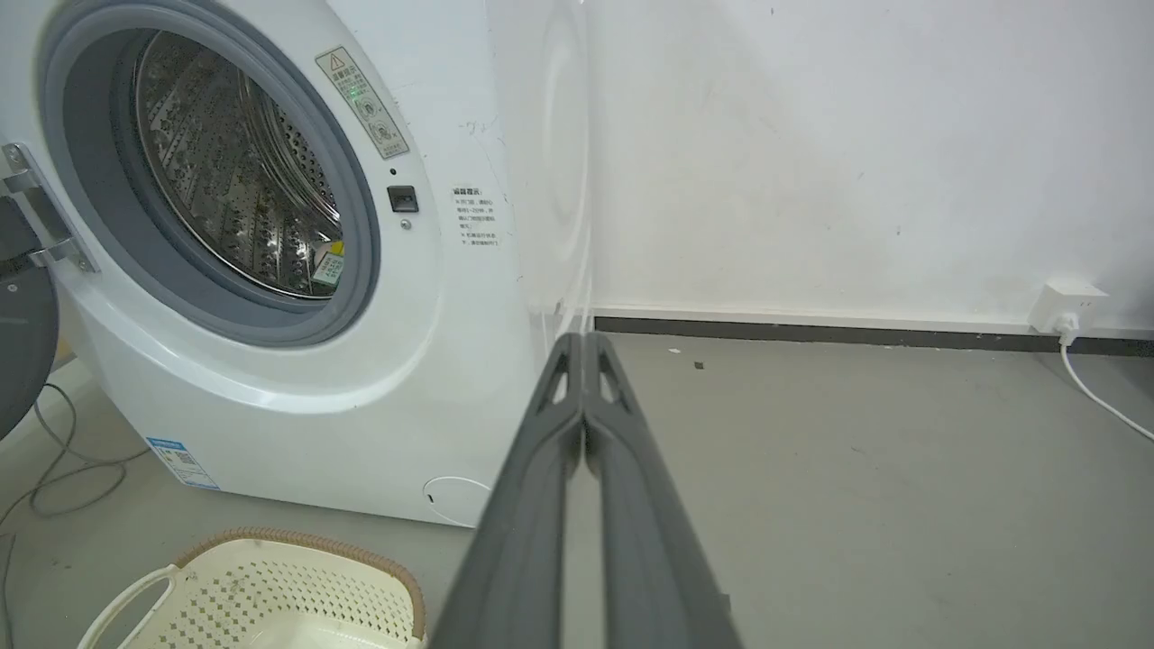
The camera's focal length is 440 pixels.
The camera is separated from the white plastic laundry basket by 514 mm.
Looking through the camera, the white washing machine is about 618 mm away.
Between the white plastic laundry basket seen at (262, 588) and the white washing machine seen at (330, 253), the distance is 428 mm.
